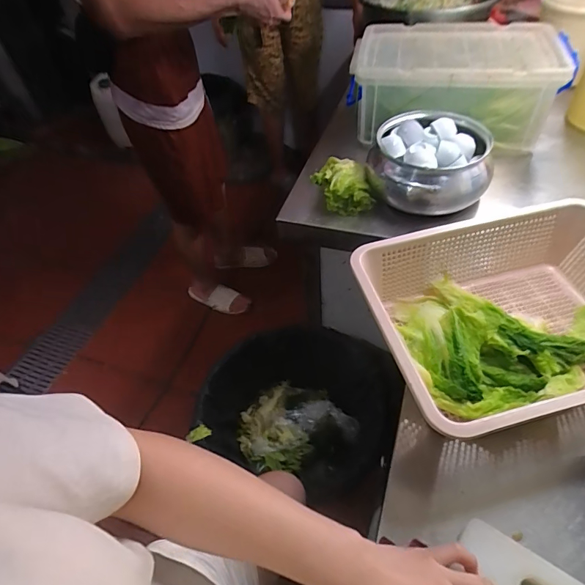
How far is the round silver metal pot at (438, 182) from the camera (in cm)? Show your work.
Edge pixels: (365, 163), (493, 164)
Actual span ≈ 22.1 cm
Span in the image = sqrt((493 - 365)^2 + (164 - 163)^2) = 128 px
Focal length ≈ 410 px
Depth = focal length * actual span / span in the image = 410 * 22.1 / 128 = 70.8 cm
